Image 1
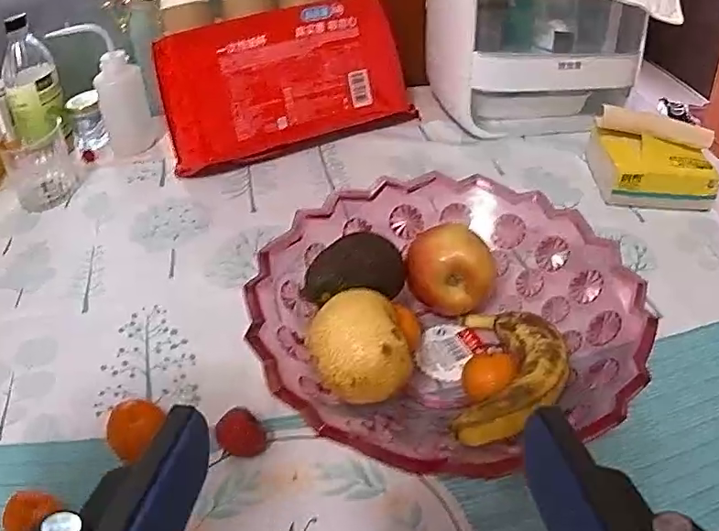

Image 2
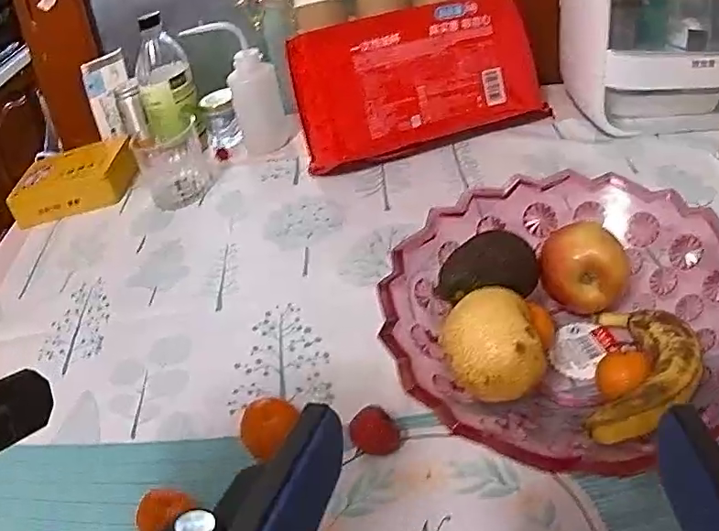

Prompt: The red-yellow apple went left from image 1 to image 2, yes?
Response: No

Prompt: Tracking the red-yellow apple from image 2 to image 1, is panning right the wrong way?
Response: Yes

